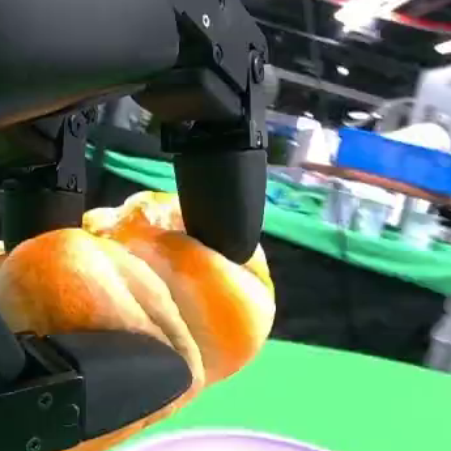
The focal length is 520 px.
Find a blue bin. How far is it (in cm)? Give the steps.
Location: (433, 170)
Edges: (398, 179), (408, 144)
Span in pixels = √((408 − 398)² + (179 − 144)²) = 36 px
Real span ≈ 6.2 cm
Depth = focal length × real span ÷ span in pixels = 520 × 6.2 ÷ 36 = 89.6 cm
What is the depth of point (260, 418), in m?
0.342
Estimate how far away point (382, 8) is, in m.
4.893
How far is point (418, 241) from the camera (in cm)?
86.3
